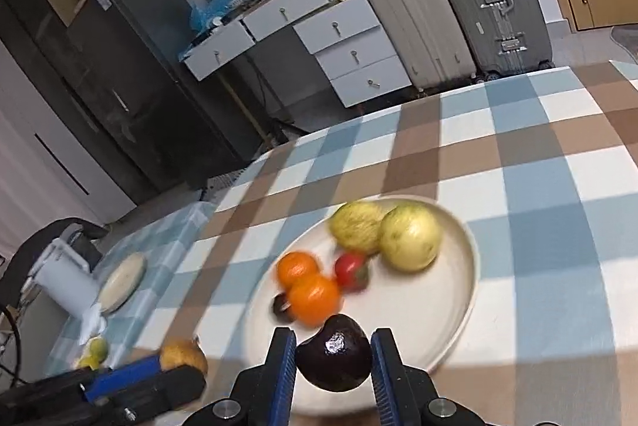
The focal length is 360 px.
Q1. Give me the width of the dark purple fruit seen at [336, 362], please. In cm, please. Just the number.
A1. 2.6

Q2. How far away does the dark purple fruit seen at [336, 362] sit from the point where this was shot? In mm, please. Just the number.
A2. 120

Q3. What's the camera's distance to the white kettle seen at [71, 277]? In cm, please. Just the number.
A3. 90.0

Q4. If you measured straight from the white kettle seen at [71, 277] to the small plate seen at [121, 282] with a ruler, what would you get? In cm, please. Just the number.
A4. 26.4

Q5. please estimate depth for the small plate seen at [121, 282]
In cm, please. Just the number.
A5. 82.5

